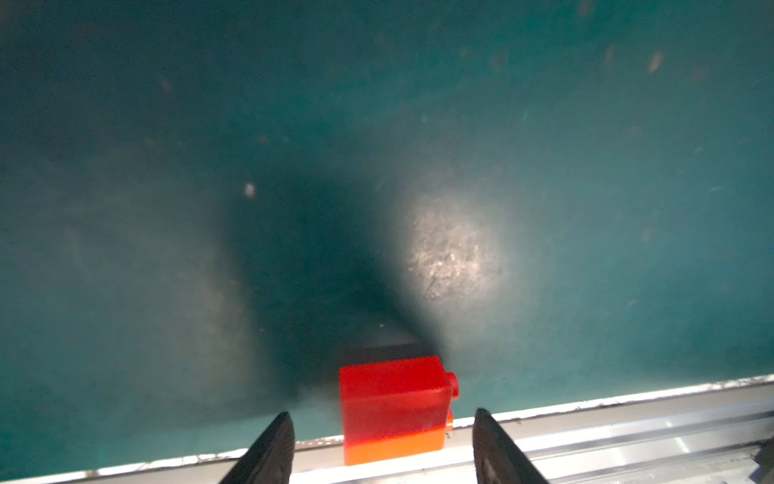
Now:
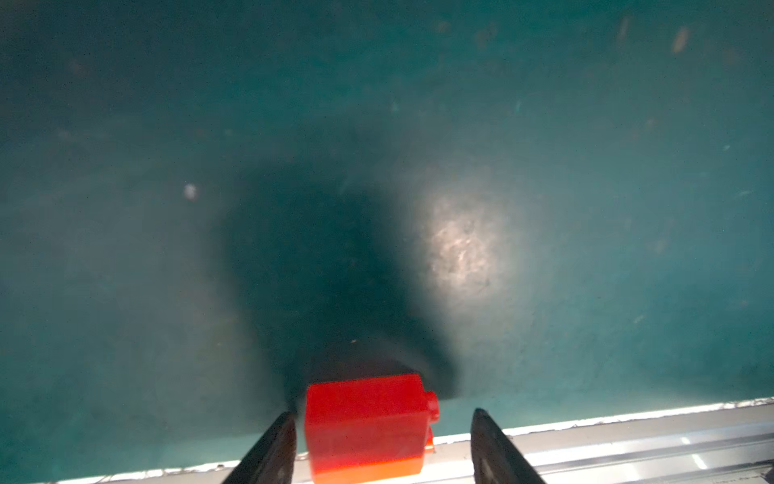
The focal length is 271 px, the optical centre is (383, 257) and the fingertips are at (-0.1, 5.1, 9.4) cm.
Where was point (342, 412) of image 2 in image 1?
[372, 389]
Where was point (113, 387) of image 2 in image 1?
[164, 371]
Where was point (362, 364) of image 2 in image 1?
[387, 346]
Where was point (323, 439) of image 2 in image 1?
[356, 413]
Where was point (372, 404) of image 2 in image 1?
[398, 382]
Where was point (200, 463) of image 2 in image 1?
[233, 449]
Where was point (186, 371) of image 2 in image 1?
[230, 355]
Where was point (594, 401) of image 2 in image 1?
[594, 382]
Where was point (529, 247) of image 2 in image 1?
[534, 238]
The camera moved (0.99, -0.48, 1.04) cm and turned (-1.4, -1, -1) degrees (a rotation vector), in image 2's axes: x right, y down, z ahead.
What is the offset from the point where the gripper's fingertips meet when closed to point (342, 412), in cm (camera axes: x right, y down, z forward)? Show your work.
In image 1: (372, 389)
Lens distortion: small
With the camera's turn undone = (372, 389) rotated by (1.4, 1, 1) degrees = (375, 381)
Shift in x = 375 - 342 = 33 px
Pixels from centre = 375 - 383 = -8 px
Depth = (focal length * move right - pixels from centre * move ahead) / shift = (271 * 0.99 - (-8) * 1.04) / 33 = (268.29 - (-8.32)) / 33 = 276.61 / 33 = 8.4 cm
Right of the camera ≈ -1.2 cm
Down from the camera ≈ 4.5 cm
Offset = (right, down, depth) - fingertips = (-1.2, 4.5, 8.4) - (-0.1, 5.1, 9.4) = (-1.1, -0.6, -1.0) cm
Between the fingers? maybe
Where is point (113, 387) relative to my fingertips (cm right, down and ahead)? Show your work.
In image 1: (164, 371)
Lens distortion: small
With the camera's turn undone = (164, 371) rotated by (1.4, 1, 1) degrees = (172, 358)
Shift in x = 172 - 113 = 59 px
Pixels from centre = 172 - 383 = -211 px
Depth = (focal length * move right - pixels from centre * move ahead) / shift = (271 * 0.99 - (-211) * 1.04) / 59 = (268.29 - (-219.44)) / 59 = 487.73 / 59 = 8.3 cm
Right of the camera ≈ -8.2 cm
Down from the camera ≈ 3.7 cm
Offset = (right, down, depth) - fingertips = (-8.2, 3.7, 8.3) - (-0.1, 5.1, 9.4) = (-8.1, -1.4, -1.1) cm
Between the fingers? no
